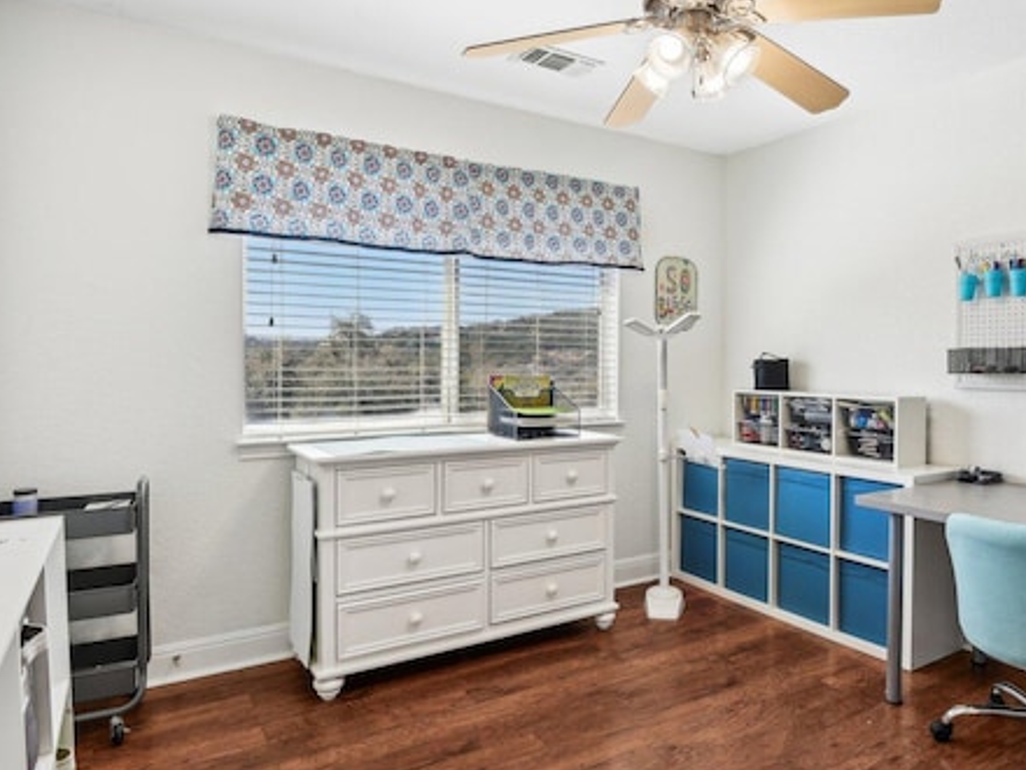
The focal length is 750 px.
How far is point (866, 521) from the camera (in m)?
3.25
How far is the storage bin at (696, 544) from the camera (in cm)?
411.7
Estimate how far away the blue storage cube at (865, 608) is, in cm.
323.8
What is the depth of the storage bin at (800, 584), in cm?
352.0
